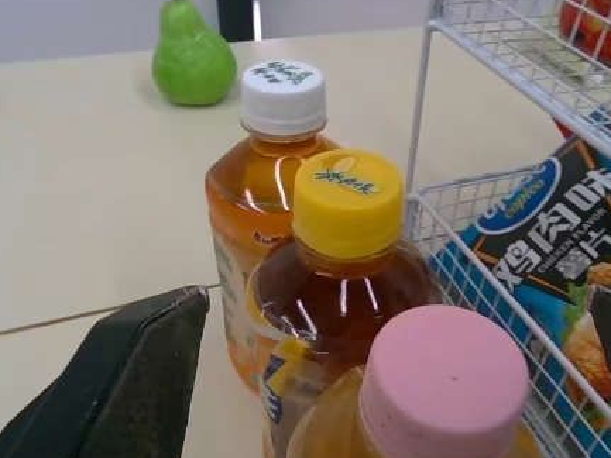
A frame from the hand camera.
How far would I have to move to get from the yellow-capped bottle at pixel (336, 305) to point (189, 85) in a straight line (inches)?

15.1 inches

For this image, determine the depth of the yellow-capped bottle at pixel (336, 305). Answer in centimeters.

15.8 centimeters

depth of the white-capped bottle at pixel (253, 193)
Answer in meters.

0.205 meters

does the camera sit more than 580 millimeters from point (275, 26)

yes

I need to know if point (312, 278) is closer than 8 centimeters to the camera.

no

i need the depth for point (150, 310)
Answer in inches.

3.3 inches

